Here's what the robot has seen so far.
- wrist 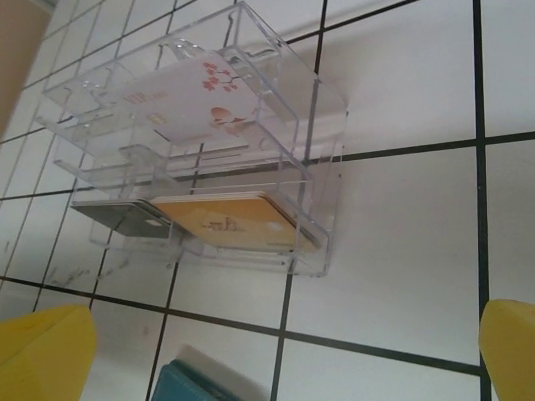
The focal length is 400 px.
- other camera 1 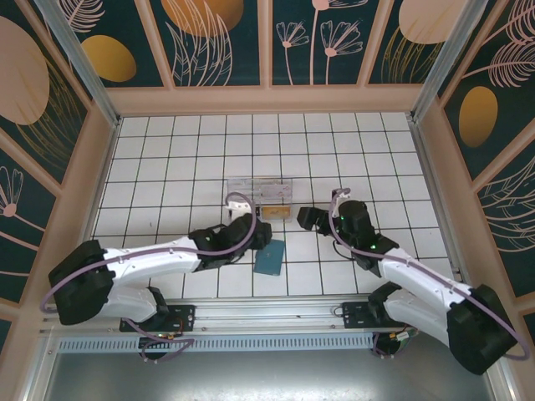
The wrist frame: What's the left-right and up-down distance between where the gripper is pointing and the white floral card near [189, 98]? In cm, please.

You'd go 4.7 centimeters to the left and 1.9 centimeters up.

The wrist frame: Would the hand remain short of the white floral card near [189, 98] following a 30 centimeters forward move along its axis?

nope

